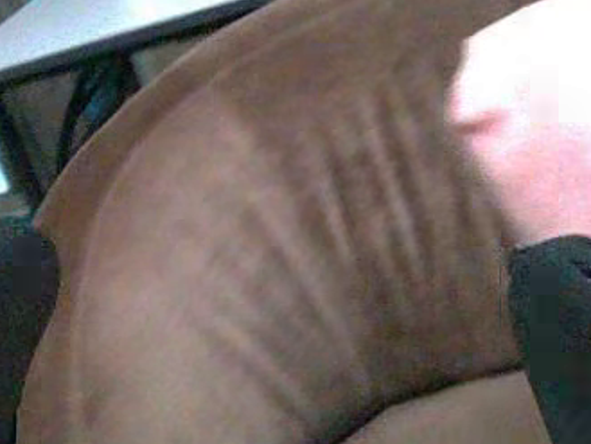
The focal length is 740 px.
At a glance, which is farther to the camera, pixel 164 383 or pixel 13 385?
pixel 164 383

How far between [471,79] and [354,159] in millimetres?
304

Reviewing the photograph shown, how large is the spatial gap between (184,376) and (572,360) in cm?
48.5

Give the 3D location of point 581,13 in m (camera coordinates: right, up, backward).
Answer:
(0.121, 0.089, -0.323)

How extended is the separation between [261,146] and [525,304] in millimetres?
541

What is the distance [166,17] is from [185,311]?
0.382 m

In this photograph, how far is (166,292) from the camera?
1.829 ft

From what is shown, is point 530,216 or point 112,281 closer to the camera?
point 530,216

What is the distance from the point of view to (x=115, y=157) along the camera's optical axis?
0.605 metres

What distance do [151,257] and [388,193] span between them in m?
0.215

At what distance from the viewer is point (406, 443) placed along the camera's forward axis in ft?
2.176

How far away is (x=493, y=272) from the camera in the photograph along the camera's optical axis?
66.1 centimetres

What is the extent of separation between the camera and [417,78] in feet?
2.109

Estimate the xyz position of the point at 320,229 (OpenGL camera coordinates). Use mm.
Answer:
(21, -6, -640)

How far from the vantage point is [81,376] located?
0.502m

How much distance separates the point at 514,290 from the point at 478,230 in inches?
22.16

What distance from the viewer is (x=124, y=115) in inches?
25.69

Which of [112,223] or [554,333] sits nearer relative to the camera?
[554,333]

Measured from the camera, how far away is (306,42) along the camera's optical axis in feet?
2.146

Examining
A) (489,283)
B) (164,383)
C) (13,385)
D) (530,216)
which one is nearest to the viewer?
(13,385)

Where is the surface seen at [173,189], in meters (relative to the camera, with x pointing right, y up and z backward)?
(-0.099, 0.027, -0.593)

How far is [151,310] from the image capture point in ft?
1.789

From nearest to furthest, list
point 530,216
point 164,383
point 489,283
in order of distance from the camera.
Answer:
point 530,216 < point 164,383 < point 489,283
